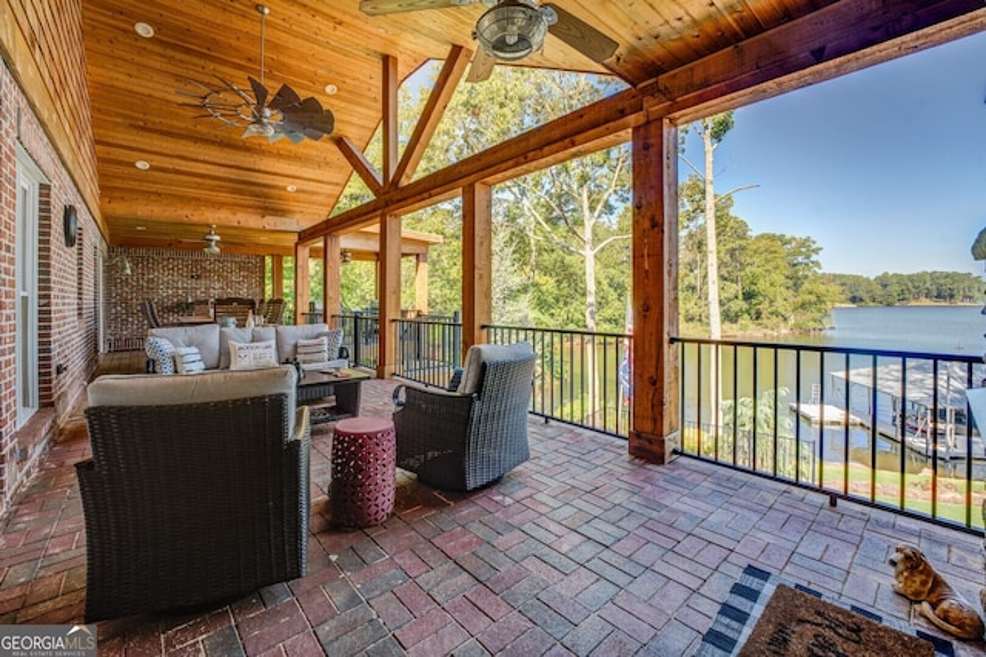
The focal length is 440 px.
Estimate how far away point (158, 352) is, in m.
4.20
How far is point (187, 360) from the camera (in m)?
4.40
